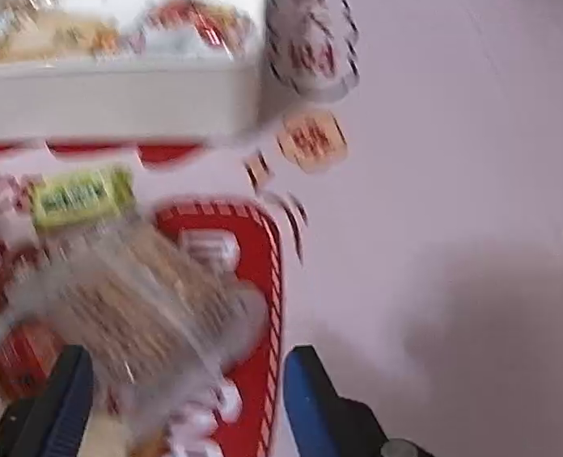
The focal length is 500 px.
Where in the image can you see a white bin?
(97, 101)

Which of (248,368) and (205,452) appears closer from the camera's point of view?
(205,452)

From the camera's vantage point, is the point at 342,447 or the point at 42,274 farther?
the point at 42,274

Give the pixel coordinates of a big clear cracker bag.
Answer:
[137,295]

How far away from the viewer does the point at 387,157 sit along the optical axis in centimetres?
36.3

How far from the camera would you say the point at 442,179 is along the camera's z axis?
35.3 cm

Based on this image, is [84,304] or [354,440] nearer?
[354,440]

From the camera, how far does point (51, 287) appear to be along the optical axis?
250 mm

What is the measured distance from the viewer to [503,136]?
0.38 m

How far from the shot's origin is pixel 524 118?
0.40 m

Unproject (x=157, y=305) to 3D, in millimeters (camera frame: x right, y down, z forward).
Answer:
(-63, 40, 246)

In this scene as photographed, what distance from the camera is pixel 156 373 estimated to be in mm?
232

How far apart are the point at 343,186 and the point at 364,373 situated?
5.22 inches

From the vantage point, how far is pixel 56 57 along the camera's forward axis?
14.50 inches

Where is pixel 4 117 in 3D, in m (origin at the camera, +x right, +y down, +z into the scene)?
(-0.209, -0.087, 0.329)

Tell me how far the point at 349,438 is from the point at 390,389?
0.20 meters

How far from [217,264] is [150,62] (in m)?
0.13

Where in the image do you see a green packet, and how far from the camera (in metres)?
(81, 194), 0.313 metres

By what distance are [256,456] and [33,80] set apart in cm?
28.0

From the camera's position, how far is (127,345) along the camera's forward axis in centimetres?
23.2
